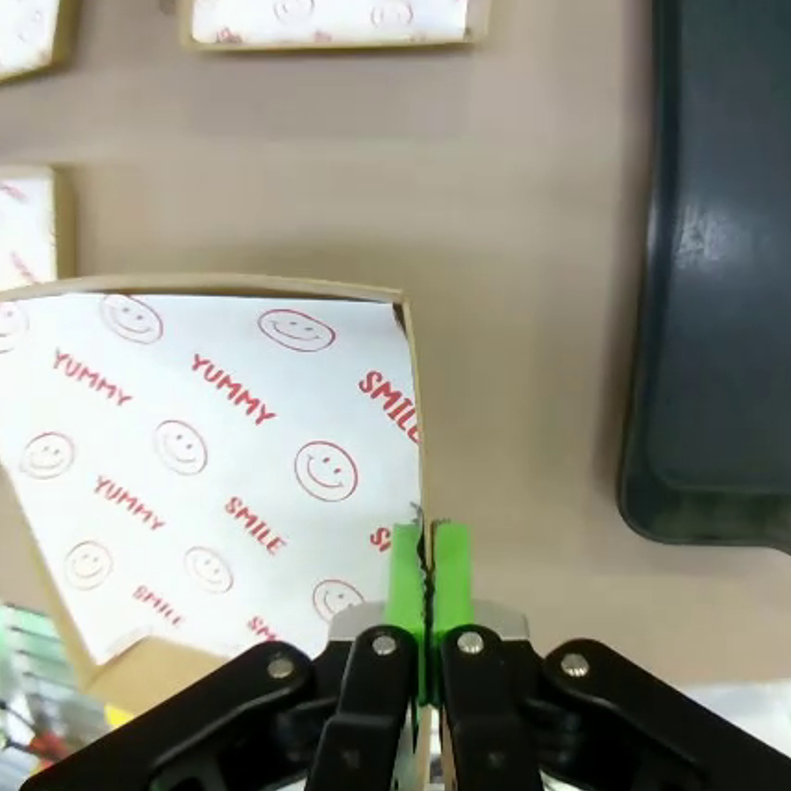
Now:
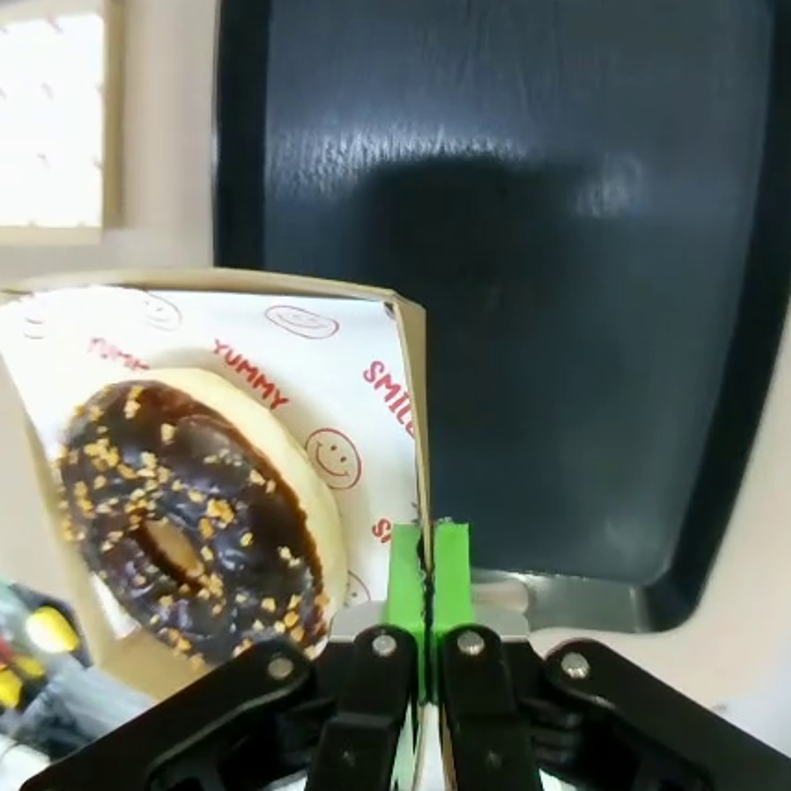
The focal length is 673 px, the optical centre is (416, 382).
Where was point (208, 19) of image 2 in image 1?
out of view
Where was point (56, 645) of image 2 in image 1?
hidden
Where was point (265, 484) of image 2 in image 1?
moved
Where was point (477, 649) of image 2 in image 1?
on the gripper
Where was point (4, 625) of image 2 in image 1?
[56, 717]
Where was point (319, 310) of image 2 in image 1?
moved
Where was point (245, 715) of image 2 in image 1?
on the gripper
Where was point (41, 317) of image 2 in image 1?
moved
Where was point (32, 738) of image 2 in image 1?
out of view
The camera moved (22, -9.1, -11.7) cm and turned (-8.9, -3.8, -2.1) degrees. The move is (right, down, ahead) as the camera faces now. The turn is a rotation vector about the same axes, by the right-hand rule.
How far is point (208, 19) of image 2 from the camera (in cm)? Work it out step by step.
In image 1: out of view, so can't triangulate
Estimated depth ≈ 31.0 cm
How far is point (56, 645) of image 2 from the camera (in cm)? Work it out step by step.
In image 1: hidden, so can't triangulate
Estimated depth ≈ 71.7 cm
